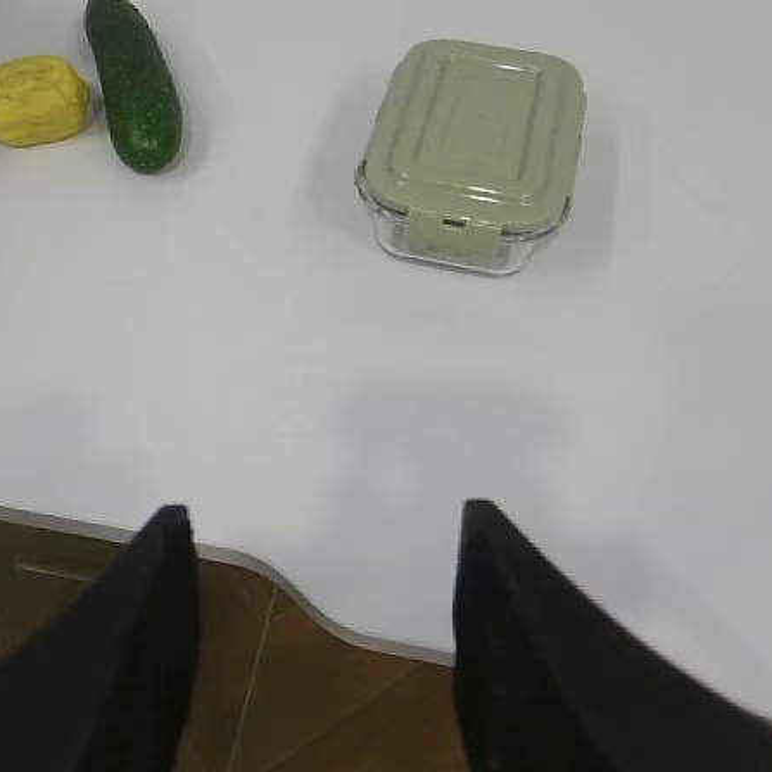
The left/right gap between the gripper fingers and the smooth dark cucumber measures 0.10 metres to the left.
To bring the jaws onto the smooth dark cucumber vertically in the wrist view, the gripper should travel 0.03 metres up.
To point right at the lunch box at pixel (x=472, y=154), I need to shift 0.08 metres to the right and 0.00 metres up.
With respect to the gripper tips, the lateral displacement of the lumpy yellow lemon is 0.16 metres to the left.
